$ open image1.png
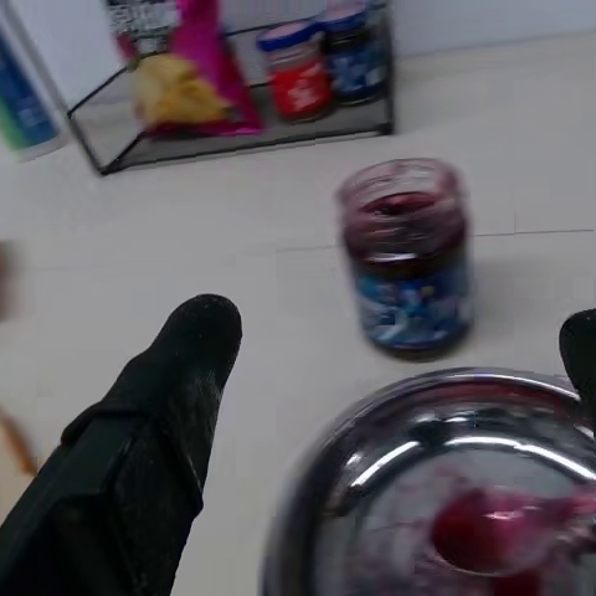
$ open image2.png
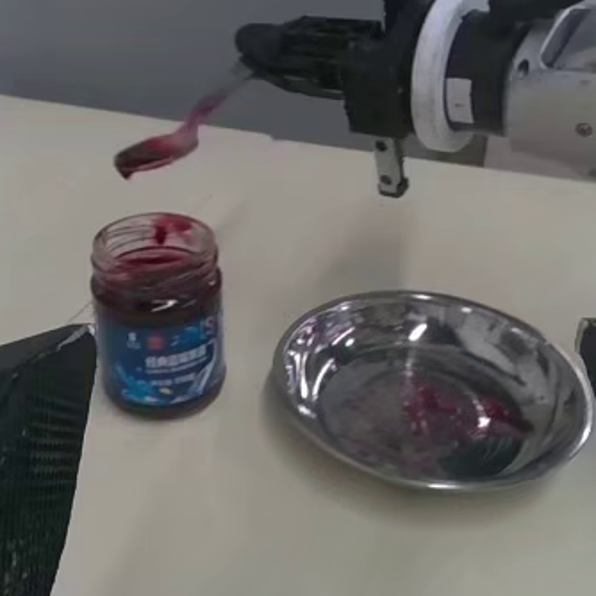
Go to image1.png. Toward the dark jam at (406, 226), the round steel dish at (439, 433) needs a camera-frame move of 1 cm to the left, 9 cm up and 0 cm back.
